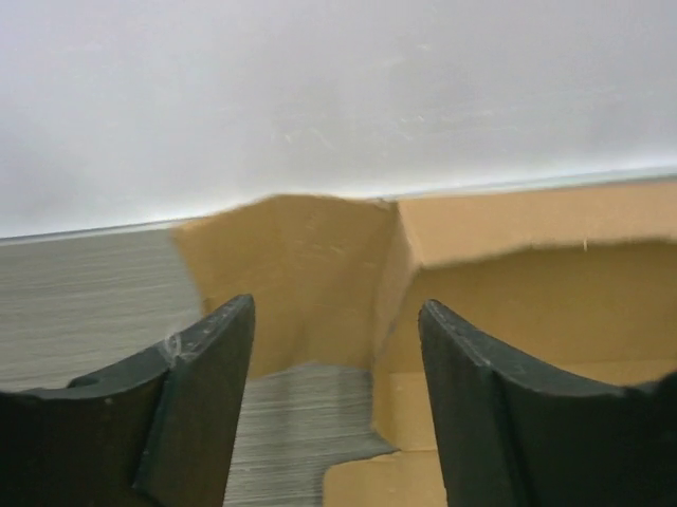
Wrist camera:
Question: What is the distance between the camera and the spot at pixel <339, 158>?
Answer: 44.2 cm

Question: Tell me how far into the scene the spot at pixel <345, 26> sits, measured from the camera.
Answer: 34.3 cm

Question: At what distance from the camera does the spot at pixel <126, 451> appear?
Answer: 6.2 cm

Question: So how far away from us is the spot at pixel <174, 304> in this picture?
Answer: 39.7 cm

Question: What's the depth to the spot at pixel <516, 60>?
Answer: 37.4 cm

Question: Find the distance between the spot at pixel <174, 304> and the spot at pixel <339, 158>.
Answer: 22.3 cm

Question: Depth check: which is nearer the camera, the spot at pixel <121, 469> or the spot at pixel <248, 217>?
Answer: the spot at pixel <121, 469>

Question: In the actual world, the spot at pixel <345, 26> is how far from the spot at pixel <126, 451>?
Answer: 35.9 cm

